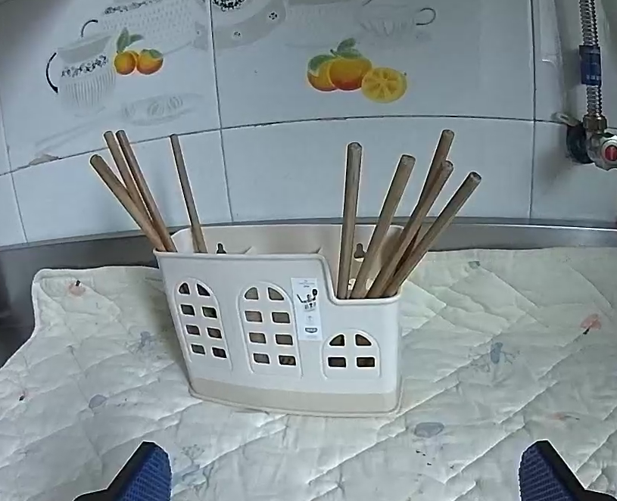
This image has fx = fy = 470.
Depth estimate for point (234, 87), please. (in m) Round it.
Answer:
0.48 meters
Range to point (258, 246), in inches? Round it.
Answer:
16 inches
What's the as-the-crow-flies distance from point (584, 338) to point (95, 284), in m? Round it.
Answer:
0.58 meters
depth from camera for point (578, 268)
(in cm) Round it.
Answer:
44 centimeters
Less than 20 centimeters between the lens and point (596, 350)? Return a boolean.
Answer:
false
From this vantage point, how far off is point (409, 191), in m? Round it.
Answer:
0.49 meters
